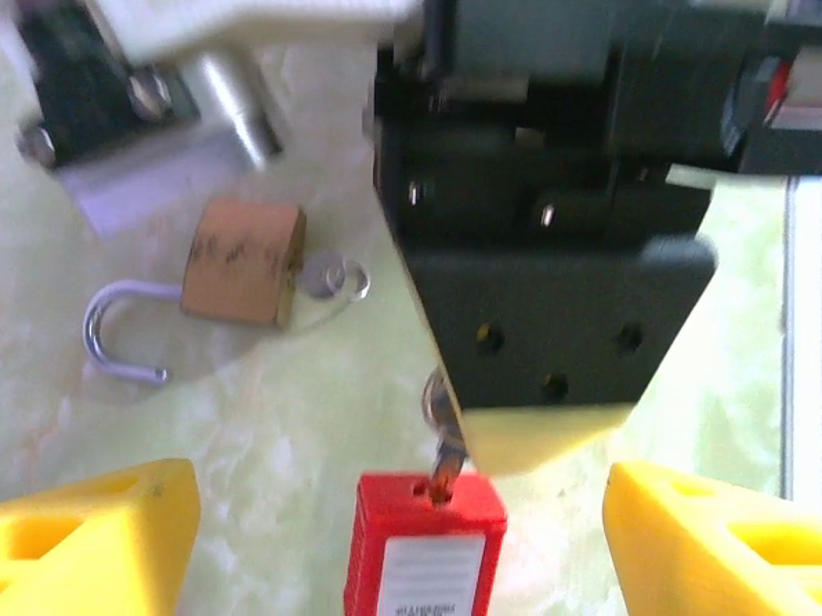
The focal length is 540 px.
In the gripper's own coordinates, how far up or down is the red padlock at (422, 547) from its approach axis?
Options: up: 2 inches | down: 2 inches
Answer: down: 2 inches
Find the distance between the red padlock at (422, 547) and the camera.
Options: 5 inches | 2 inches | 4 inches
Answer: 5 inches
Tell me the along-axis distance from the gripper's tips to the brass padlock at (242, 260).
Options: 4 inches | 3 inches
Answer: 4 inches
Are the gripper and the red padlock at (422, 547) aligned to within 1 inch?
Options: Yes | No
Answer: No
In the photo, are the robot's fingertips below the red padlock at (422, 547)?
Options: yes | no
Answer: no
